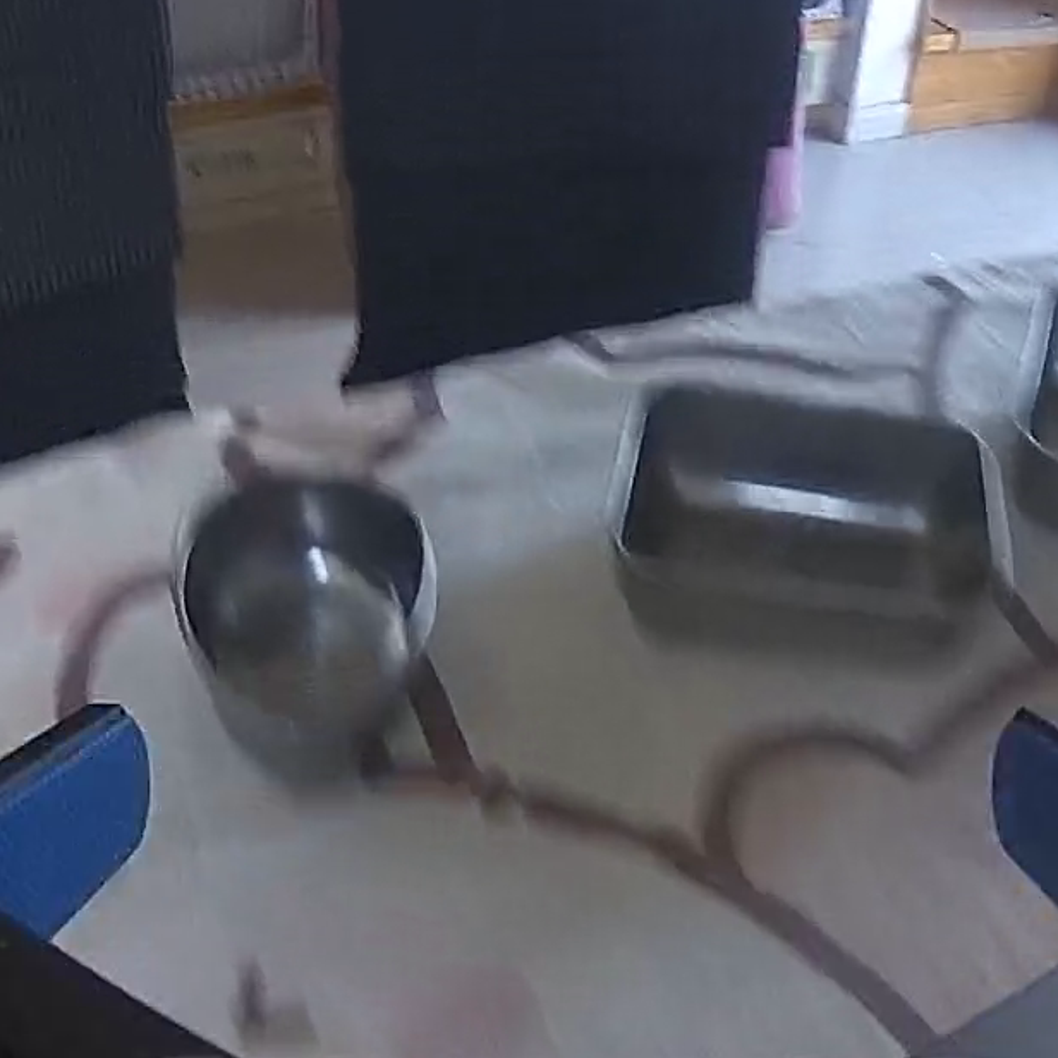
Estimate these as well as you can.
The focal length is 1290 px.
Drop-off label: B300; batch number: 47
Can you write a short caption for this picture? Shiny metal containers sit on a pale surface with a dark branching pattern.
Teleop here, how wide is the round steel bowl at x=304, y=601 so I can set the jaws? Something like 81 millimetres.
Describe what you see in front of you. I see a round metal bowl on the left and a rectangular metal container on the right, both on a pale surface with dark curving lines, with part of another metal container at the right edge. Dark panels hang across the top of the view, and my blue gripper tips show at the sides. The picture is somewhat blurred.
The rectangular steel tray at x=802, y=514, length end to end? Estimated 140 millimetres.
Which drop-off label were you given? The drop-off label I was given is B300.
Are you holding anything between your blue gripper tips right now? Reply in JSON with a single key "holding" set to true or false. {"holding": false}
